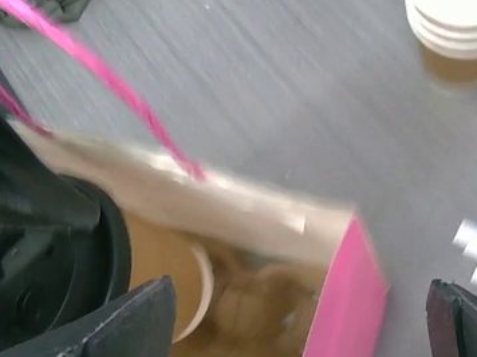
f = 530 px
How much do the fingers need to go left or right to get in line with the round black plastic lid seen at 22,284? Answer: 116 millimeters left
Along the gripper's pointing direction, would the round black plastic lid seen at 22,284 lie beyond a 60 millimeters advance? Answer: No
